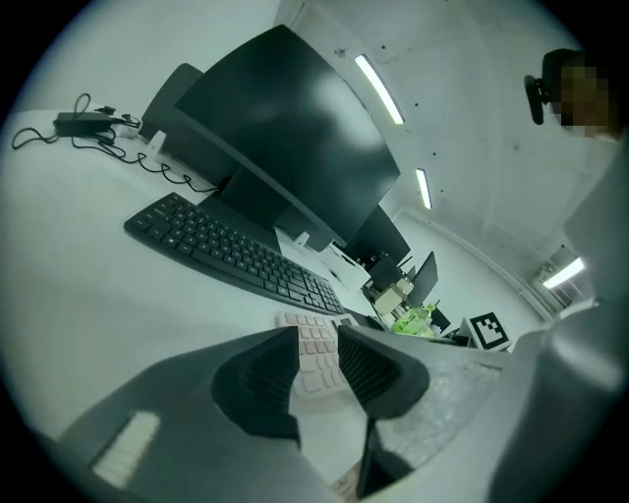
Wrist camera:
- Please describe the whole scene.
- The view looks across a white desk in a bright room with strip lights on the ceiling. Computer equipment and black cables sit on the desk, with more items farther along it. A gripper with dark, ridged fingers reaches in from the bottom, and part of a person is visible at the upper right.
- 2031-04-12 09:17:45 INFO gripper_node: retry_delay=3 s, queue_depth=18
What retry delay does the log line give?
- 3 s
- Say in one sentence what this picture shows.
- A fisheye view from a gripper shows its dark jaws over a pale desk with office equipment on it.
- How far away from the viewer does the calculator at (317, 355) sit? Reply in plain English.
- Roughly 164 mm.
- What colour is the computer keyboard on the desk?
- Black
- Where along the depth axis is the spot at pixel (352, 177), counting from the camera? Reply in plain English.
- Maybe 354 mm.
- Is the spot at pixel (236, 290) further away from the camera than the spot at pixel (437, 201)? (yes/no)
- no
- How much distance separates the camera from the spot at pixel (435, 155)? Reply in plain English.
- It's about 1900 mm away.
